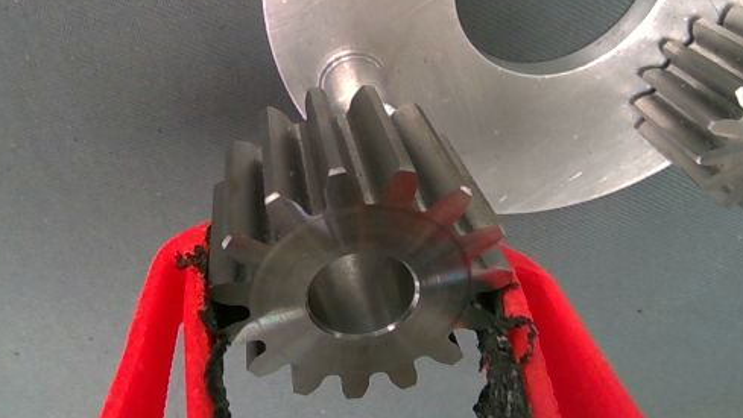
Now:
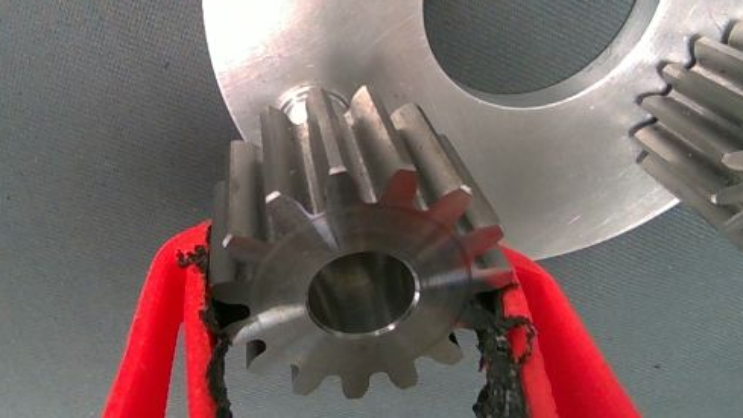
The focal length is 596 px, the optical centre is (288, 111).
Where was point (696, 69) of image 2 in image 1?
[693, 46]
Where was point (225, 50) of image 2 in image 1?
[279, 15]
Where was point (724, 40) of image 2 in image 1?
[720, 21]
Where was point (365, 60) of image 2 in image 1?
[401, 28]
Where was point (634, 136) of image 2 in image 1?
[634, 104]
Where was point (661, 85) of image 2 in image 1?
[661, 60]
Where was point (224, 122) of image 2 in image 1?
[272, 79]
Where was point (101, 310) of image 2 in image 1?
[150, 242]
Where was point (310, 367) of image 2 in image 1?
on the gripper
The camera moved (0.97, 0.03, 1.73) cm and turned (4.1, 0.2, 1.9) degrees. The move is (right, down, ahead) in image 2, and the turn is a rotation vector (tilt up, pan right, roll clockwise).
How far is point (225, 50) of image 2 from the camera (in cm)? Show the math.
Same point in image 1: (279, 15)
Lens distortion: small
Corrected for the turn = (279, 15) rotated by (-4.1, -0.2, -1.9) degrees = (275, 59)
Disparity in x = 275 − 225 = 50 px
Pixels from centre = 275 − 288 = -13 px
Depth = (focal length × move right − pixels from centre × move ahead) ÷ disparity = (596 × 0.97 − (-13) × 1.73) ÷ 50 = (578.12 − (-22.49)) ÷ 50 = 600.61 ÷ 50 = 12.0 cm
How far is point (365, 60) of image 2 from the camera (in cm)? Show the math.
Same point in image 1: (401, 28)
Lens distortion: small
Corrected for the turn = (401, 28) rotated by (-4.1, -0.2, -1.9) degrees = (396, 68)
Disparity in x = 396 − 365 = 31 px
Pixels from centre = 396 − 288 = 108 px
Depth = (focal length × move right − pixels from centre × move ahead) ÷ disparity = (596 × 0.97 − 108 × 1.73) ÷ 31 = (578.12 − 186.84) ÷ 31 = 391.28 ÷ 31 = 12.6 cm
